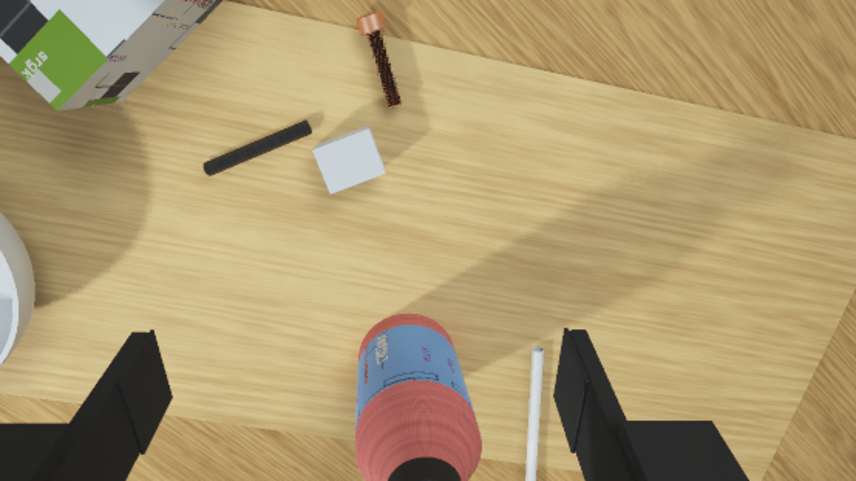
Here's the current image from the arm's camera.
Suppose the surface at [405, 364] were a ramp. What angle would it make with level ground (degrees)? 90 degrees.
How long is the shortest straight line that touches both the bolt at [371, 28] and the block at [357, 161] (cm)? 1.2 centimeters.
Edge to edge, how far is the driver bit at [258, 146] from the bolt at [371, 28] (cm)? 3.8 centimeters.
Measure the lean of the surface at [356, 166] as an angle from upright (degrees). 90 degrees.
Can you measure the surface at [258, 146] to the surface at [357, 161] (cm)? 4.9 centimeters.
